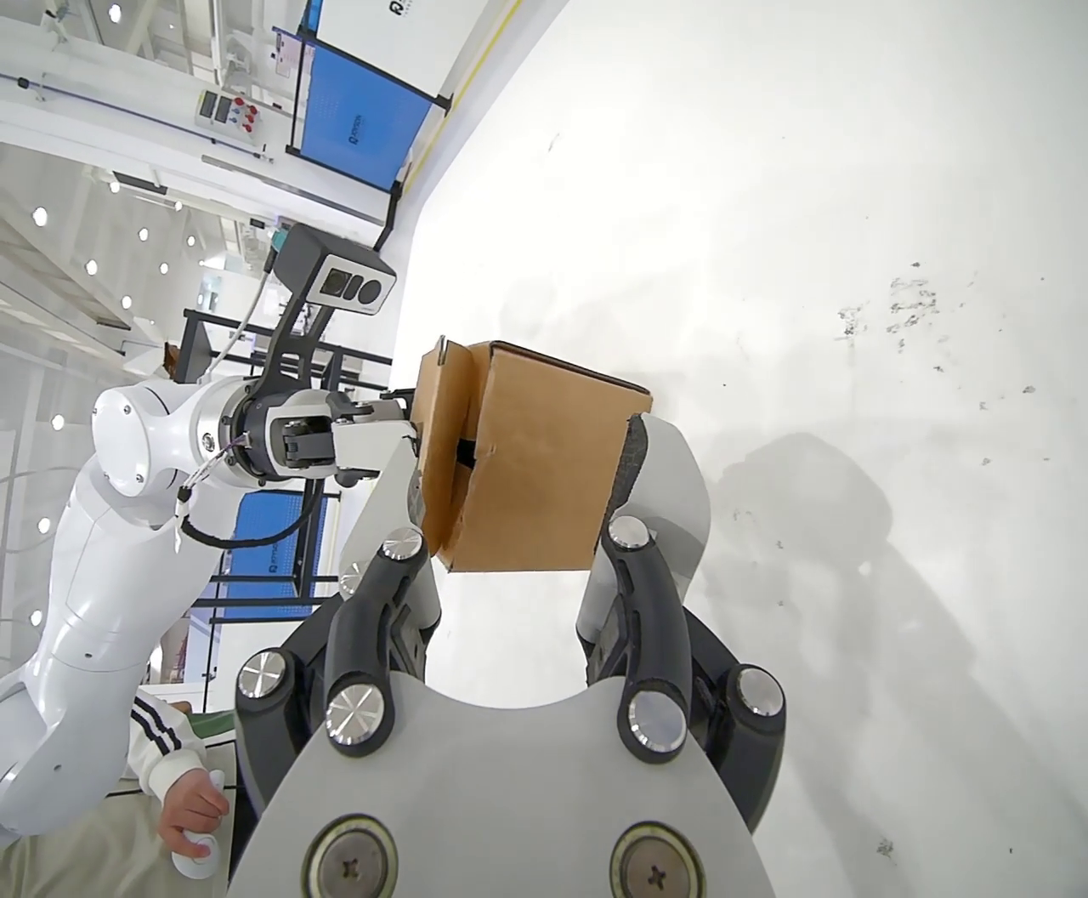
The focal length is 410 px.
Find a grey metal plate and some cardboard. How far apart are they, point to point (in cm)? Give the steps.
Grey metal plate: pixel (523, 803), depth ~ 5.1 cm
Cardboard: pixel (538, 429), depth ~ 14.4 cm
Offset across the image ~ 5.1 cm
Depth offset = 14.4 - 5.1 = 9.3 cm
Total distance = sqrt(offset across the image**2 + depth offset**2) = sqrt(5.1**2 + 9.3**2) = 10.6 cm
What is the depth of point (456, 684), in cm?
29.6
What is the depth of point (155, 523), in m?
0.28
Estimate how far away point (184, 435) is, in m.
0.24
